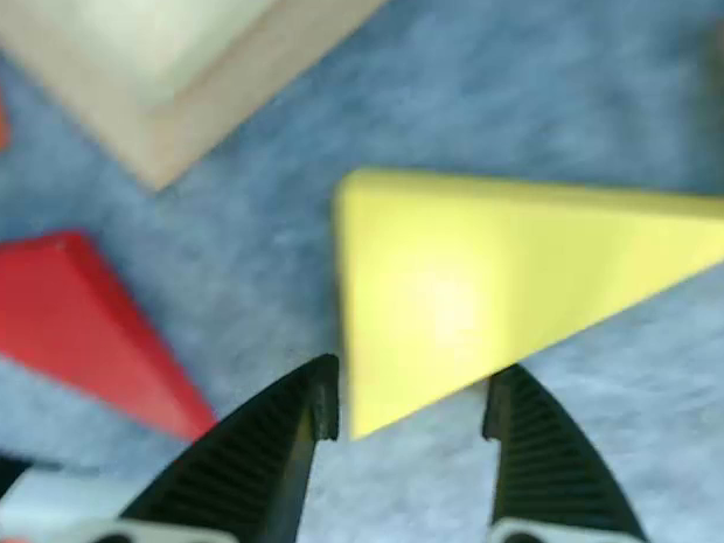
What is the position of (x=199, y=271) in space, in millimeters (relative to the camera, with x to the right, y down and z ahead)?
(-35, 0, 113)

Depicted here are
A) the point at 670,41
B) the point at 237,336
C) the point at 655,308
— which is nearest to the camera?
the point at 670,41

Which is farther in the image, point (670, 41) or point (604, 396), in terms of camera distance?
point (604, 396)

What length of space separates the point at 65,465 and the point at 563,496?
165mm

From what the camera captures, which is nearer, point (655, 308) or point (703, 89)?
point (703, 89)

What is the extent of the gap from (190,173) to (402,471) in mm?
95

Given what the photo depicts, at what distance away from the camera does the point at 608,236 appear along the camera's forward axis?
0.264 feet

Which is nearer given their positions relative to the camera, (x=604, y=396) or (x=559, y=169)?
(x=559, y=169)

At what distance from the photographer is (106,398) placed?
0.132m

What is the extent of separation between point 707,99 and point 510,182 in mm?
29

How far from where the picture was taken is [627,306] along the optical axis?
0.087m

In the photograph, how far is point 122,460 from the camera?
6.63 inches

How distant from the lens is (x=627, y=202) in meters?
0.079

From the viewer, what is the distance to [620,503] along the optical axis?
0.079 meters

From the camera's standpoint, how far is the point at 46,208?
0.111 m

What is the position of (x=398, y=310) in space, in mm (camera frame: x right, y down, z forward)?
(7, 7, 97)

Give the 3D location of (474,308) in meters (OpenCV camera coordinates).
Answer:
(0.020, 0.007, 0.094)

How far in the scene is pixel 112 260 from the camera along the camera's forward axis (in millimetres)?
116

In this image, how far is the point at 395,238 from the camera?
88 mm

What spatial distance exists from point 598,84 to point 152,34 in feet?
0.216

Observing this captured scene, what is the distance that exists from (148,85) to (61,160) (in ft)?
0.109

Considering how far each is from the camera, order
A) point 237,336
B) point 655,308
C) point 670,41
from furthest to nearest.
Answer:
point 237,336
point 655,308
point 670,41
